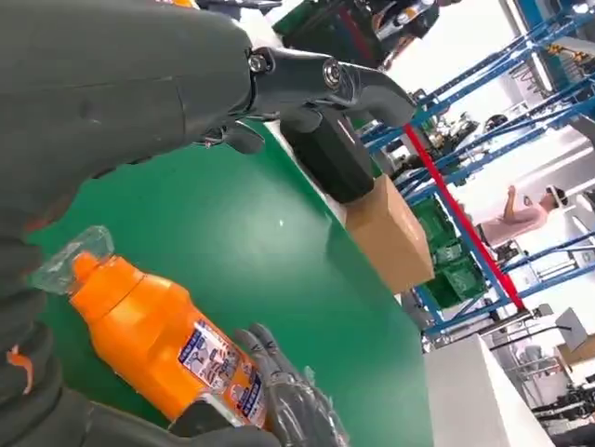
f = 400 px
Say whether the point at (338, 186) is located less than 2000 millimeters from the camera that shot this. Yes
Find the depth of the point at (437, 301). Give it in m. Estimated at 2.872 meters.
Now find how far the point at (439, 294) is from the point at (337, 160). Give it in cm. Estimated: 229.5 centimeters.
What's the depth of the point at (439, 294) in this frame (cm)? About 287.0 centimeters.
